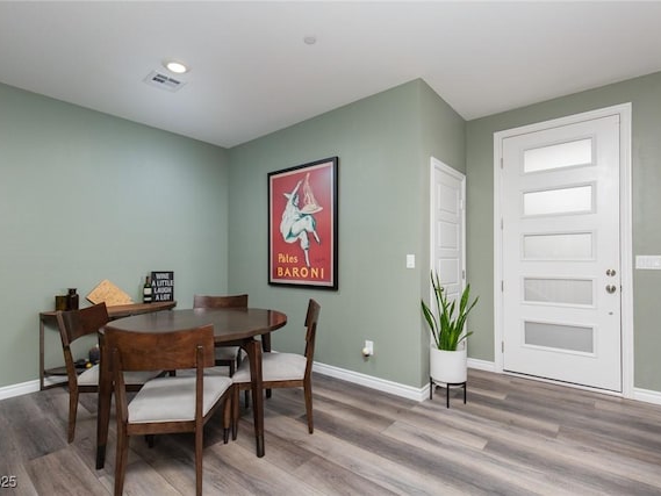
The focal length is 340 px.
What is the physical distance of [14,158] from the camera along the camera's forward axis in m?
2.85

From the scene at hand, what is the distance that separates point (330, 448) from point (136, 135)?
359 cm

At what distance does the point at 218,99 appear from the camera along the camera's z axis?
10.3 feet

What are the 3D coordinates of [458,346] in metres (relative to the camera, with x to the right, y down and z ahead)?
(1.10, 0.85, 2.95)

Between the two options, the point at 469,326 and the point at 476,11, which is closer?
the point at 476,11

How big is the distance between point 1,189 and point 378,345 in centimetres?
346

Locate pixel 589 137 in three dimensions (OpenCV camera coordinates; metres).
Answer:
(2.28, -0.97, 3.05)

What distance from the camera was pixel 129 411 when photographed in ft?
5.24

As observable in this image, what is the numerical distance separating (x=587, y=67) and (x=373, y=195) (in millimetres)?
1908

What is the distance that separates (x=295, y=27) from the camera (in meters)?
2.19

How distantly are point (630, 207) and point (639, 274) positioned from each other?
1.82 ft

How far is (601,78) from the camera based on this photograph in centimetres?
286

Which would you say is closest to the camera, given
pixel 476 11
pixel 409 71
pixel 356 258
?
pixel 476 11

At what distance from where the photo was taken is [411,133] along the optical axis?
113 inches

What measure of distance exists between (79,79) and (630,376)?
16.9 feet

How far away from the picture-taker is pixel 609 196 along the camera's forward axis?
295 centimetres

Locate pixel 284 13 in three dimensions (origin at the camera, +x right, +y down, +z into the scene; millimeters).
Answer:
(-284, -1425, 2056)

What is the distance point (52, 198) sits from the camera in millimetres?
3057

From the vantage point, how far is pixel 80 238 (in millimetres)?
3230

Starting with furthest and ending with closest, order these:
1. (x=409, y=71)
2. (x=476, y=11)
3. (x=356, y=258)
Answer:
(x=356, y=258)
(x=409, y=71)
(x=476, y=11)

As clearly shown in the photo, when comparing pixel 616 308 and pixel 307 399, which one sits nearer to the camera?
pixel 307 399

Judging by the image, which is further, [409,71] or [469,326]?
[469,326]

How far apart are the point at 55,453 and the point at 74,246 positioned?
193 cm
